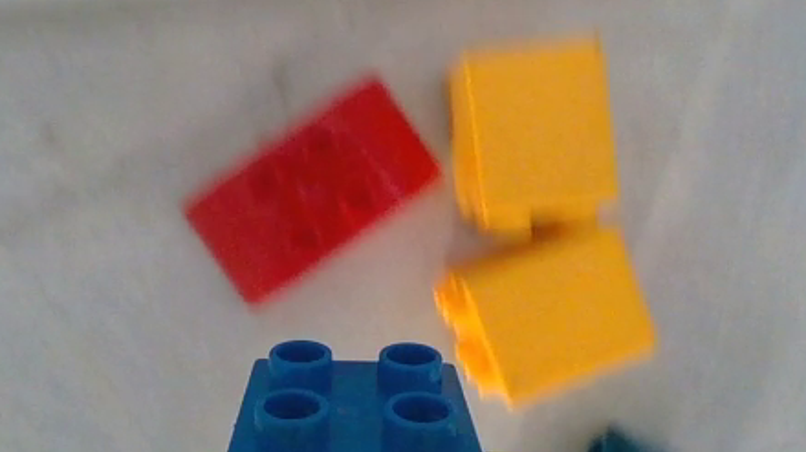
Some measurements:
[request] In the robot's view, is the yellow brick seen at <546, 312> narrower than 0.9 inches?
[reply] No
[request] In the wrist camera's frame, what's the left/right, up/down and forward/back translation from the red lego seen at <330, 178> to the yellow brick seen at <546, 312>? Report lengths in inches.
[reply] Right by 2.0 inches; down by 1.2 inches; back by 0.3 inches
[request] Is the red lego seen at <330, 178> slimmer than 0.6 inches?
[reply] No
